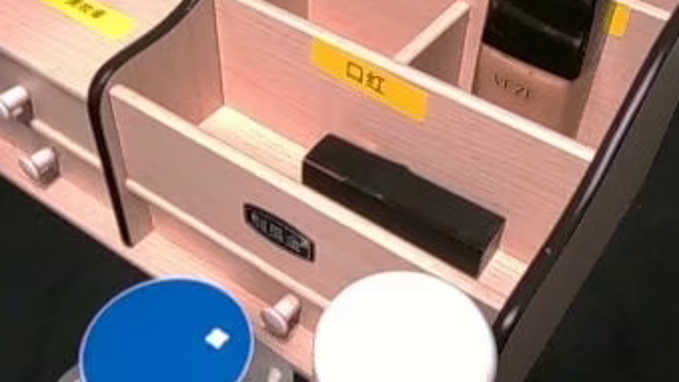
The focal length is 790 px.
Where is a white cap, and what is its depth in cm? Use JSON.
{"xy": [405, 347], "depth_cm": 14.8}
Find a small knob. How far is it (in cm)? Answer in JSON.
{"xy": [39, 167], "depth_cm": 34.2}
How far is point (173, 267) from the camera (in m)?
0.33
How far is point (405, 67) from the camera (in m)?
0.28
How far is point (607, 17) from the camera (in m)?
0.27
